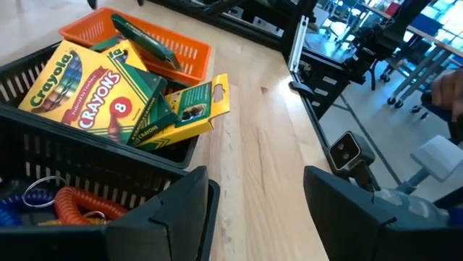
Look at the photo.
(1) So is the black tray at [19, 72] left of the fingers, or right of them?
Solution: Confirmed: left.
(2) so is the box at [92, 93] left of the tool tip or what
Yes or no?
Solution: Yes.
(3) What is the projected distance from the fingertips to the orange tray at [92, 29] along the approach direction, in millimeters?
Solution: That'd be 197 mm.
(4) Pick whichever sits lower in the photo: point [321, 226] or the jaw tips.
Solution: Point [321, 226] is lower in the photo.
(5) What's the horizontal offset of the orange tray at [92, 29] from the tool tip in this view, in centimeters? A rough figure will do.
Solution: Around 17 cm to the left.
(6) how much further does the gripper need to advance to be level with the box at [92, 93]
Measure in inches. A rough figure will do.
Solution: 4 in or so.
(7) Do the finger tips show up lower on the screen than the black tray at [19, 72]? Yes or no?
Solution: Yes.
